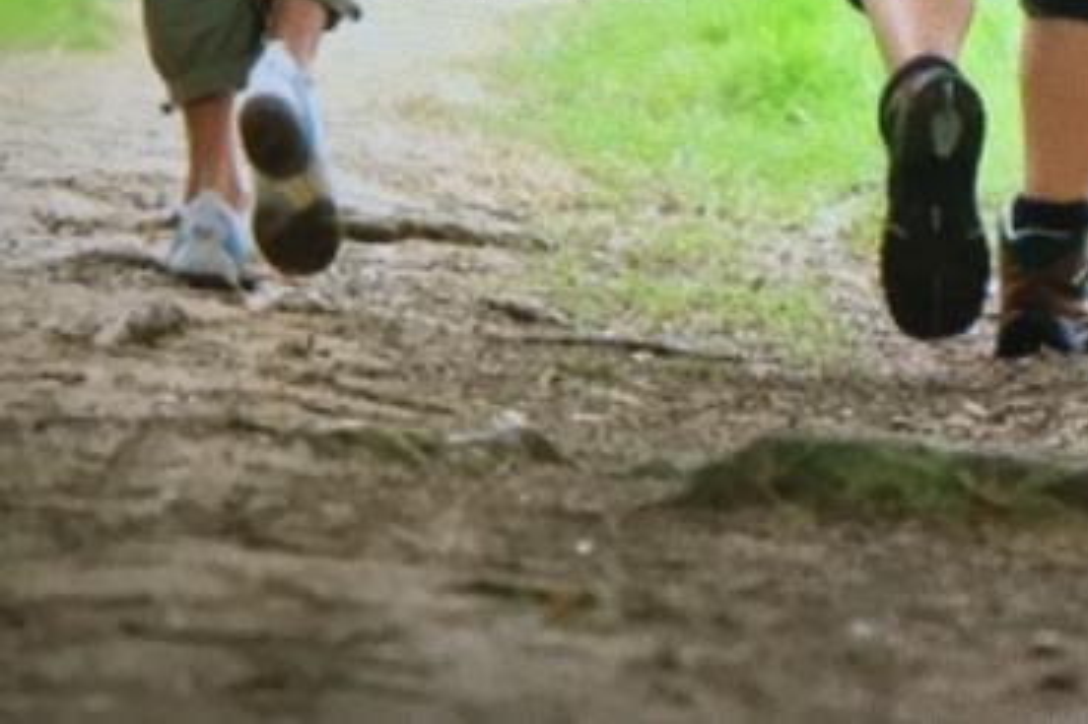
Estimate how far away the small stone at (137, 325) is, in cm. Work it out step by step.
Endpoints: (95, 345), (186, 307)
True size ≈ 12.0 cm
Size in the image = √((186 - 95)² + (345 - 307)²) = 99 px
Focal length ≈ 9780 px
Distance = focal length × true size / size in the image = 9780 × 12.0 / 99 = 1185.5 cm
